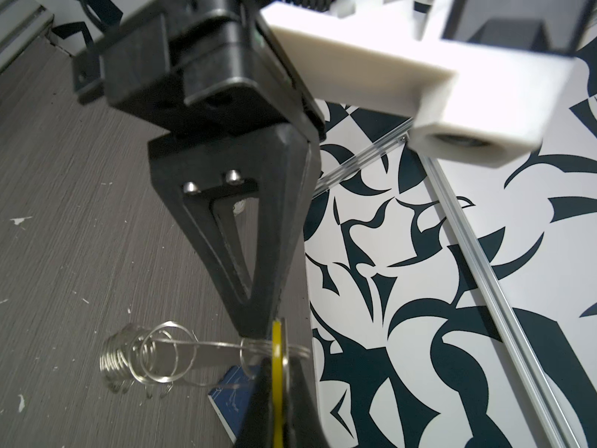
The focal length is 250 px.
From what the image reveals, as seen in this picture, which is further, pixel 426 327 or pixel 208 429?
pixel 426 327

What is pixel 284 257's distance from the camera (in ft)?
0.326

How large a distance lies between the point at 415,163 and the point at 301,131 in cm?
68.0

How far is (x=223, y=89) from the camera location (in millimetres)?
64

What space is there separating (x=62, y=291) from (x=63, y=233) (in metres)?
0.078

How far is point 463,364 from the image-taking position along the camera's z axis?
48.4 cm

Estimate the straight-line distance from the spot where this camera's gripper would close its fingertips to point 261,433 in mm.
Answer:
32

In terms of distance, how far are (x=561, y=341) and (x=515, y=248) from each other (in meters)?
0.148

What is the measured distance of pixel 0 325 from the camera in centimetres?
25.8

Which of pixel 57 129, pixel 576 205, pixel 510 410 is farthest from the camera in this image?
pixel 576 205

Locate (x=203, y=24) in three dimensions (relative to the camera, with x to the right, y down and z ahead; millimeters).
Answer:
(-24, -47, 62)

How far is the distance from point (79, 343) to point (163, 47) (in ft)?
1.298

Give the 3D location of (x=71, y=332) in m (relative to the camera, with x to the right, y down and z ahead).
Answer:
(-0.296, 0.132, 0.302)

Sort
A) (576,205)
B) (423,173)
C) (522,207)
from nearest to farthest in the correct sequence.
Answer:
(576,205)
(522,207)
(423,173)

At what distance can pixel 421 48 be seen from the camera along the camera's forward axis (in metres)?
0.074

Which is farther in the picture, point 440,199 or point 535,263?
point 440,199

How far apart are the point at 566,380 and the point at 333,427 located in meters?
0.430

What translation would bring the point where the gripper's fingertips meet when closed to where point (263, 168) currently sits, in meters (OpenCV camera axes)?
(-0.005, -0.070, -0.004)

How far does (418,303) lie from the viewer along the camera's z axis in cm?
56.8

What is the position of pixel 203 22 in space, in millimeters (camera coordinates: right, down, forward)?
(-24, -48, 62)

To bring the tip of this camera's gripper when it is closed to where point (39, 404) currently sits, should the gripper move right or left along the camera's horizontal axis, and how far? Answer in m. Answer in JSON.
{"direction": "left", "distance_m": 0.286}

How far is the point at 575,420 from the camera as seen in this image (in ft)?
1.260

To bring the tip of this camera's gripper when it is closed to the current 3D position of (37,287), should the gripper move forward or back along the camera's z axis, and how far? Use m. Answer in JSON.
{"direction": "forward", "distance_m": 0.200}

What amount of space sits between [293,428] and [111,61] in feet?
0.354

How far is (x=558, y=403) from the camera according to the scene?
15.33 inches

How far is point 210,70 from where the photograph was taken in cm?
6.4

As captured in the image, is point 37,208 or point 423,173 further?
point 423,173
